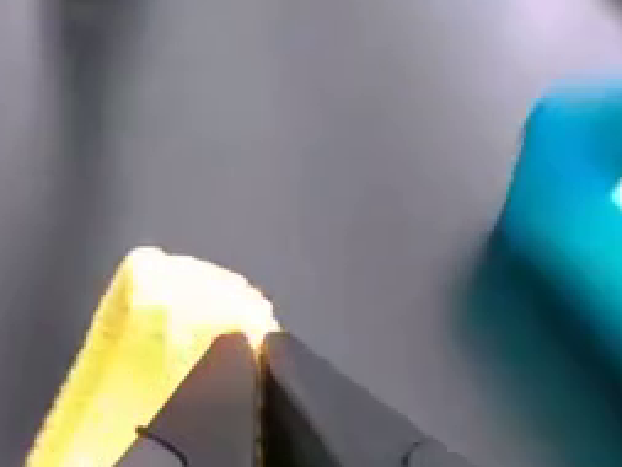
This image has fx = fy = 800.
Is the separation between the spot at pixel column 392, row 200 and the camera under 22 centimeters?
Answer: No
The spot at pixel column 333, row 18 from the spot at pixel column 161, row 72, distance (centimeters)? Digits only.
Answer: 12.9
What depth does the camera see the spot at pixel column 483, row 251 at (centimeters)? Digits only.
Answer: 37.8
